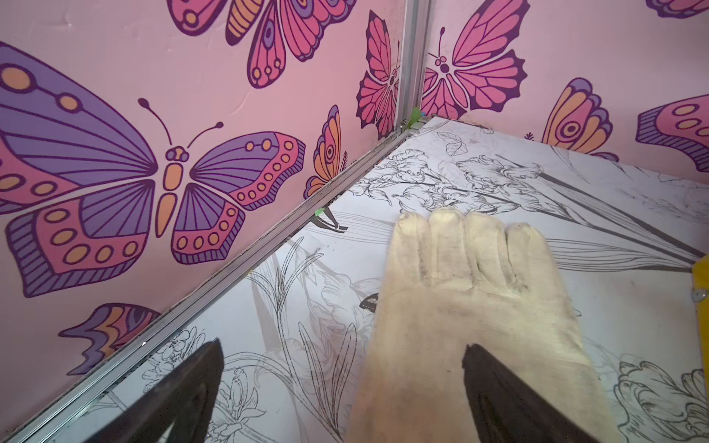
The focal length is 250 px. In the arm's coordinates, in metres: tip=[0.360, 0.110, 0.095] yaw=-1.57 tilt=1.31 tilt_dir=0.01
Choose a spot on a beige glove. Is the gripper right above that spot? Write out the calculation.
Beige glove: pixel (473, 287)
Spot straight below the gripper: (345, 419)
Gap right in the picture ≈ 0.102 m
Gap up in the picture ≈ 0.072 m
Picture right, in the arm's axes = (cos(yaw), sin(yaw)) = (cos(-1.57), sin(-1.57)) = (0.001, -1.000)
Picture up, in the arm's axes = (-sin(yaw), cos(yaw)) = (1.000, 0.001)
Move = gap right × picture right + gap up × picture up = 0.102 × (0.001, -1.000) + 0.072 × (1.000, 0.001) = (0.072, -0.102) m
Target = tip + move = (0.360, 0.110) + (0.072, -0.102) = (0.432, 0.008) m
Distance to move = √(0.072² + (-0.102)²) = 0.125 m
Lined up (within 0.02 m)? 0.125 ≥ 0.02, so no
